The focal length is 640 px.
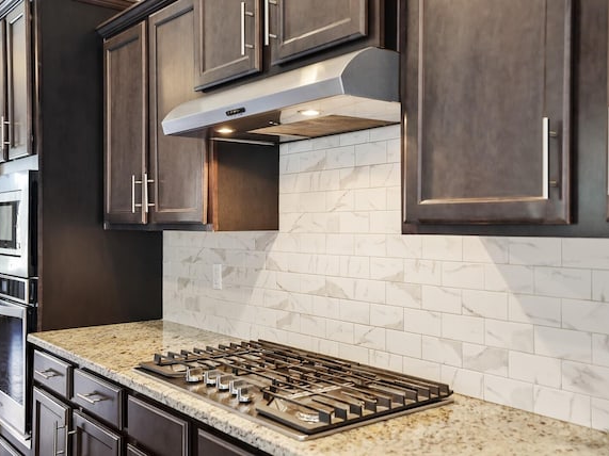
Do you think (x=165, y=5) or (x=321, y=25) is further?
(x=165, y=5)

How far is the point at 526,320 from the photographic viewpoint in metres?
1.73

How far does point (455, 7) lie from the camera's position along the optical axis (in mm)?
1470

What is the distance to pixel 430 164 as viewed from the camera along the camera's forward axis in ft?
5.02

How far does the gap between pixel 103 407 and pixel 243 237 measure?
0.91m

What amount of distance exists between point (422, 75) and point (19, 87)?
2.34 m

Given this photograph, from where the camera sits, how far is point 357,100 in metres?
1.70

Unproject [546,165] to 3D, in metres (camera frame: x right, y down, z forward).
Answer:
(0.48, -0.12, 1.28)

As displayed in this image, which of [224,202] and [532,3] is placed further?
[224,202]

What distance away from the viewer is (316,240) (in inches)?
96.4

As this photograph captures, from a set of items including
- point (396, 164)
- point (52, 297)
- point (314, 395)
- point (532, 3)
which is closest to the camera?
point (532, 3)

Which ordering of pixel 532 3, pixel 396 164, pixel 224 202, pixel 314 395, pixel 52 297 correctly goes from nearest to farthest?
pixel 532 3 < pixel 314 395 < pixel 396 164 < pixel 224 202 < pixel 52 297

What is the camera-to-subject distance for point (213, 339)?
2834mm

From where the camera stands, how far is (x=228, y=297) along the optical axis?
292cm

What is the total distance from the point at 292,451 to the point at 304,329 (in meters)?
1.06

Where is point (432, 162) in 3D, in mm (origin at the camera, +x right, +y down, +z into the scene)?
(305, -156, 1524)

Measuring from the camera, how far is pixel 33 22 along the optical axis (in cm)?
300

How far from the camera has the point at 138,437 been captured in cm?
210

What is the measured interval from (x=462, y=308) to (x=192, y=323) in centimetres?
164

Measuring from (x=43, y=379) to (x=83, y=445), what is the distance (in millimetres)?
492

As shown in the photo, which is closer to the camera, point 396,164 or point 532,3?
point 532,3

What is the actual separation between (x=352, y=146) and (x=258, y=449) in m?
1.12

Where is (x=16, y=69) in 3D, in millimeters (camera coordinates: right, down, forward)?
(-1418, -780, 3188)
